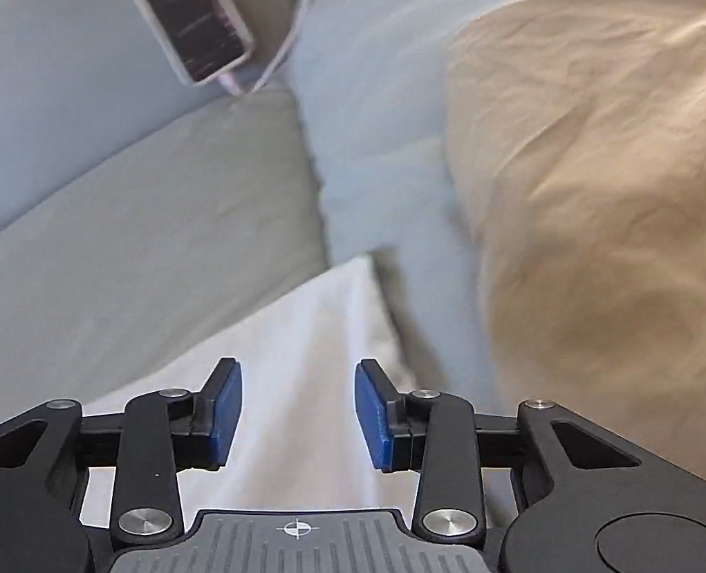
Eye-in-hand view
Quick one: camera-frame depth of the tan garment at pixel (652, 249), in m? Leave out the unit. 0.123
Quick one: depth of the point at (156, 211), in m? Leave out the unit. 0.405
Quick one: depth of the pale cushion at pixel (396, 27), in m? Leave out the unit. 0.287
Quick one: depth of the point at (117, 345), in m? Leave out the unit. 0.323
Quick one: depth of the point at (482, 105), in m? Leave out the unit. 0.184
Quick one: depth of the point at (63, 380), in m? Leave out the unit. 0.322
